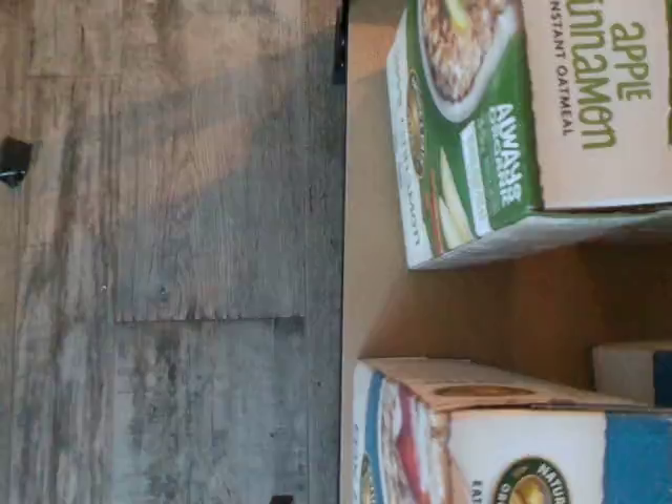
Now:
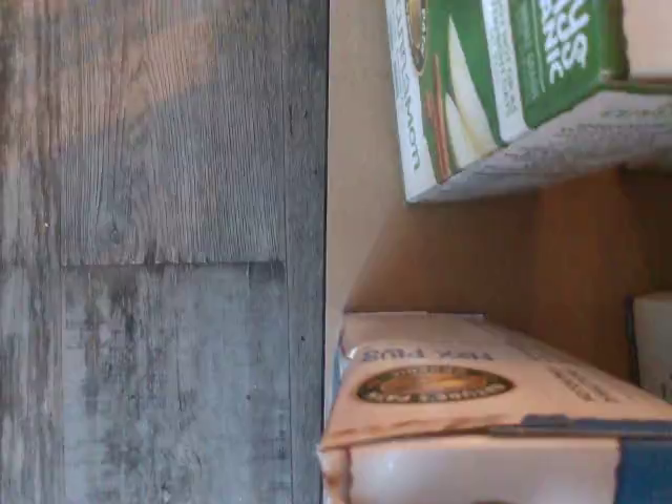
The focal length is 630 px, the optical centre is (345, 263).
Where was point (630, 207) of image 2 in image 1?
[588, 274]
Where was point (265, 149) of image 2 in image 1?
[289, 224]
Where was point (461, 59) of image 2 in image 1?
[449, 177]
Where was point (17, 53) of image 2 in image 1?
[84, 144]
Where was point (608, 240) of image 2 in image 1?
[571, 301]
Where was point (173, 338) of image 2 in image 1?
[209, 383]
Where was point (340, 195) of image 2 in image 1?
[355, 264]
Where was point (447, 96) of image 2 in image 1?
[440, 198]
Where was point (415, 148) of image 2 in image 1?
[415, 229]
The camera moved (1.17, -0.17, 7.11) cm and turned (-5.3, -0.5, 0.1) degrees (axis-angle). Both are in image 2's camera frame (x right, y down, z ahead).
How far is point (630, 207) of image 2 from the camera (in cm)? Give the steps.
Same point in image 1: (588, 274)
Lens distortion: small
Without the rotation = (588, 274) rotated by (5.3, 0.5, -0.1) degrees = (595, 215)
Parallax in x = 595 − 630 = -35 px
Pixels from centre = 595 − 345 = 250 px
Depth = (focal length × move right − pixels from centre × move ahead) / parallax = (630 × 1.17 − 250 × 7.11) / (-35) = (737.1 − 1777.5) / (-35) = -1040.4 / (-35) = 29.7 cm
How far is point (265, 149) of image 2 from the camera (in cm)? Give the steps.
Same point in image 1: (289, 224)
Lens distortion: small
Without the rotation = (289, 224) rotated by (5.3, 0.5, -0.1) degrees = (294, 165)
Parallax in x = 294 − 265 = 29 px
Pixels from centre = 294 − 345 = -51 px
Depth = (focal length × move right − pixels from centre × move ahead) / parallax = (630 × 1.17 − (-51) × 7.11) / 29 = (737.1 − (-362.61)) / 29 = 1099.71 / 29 = 37.9 cm
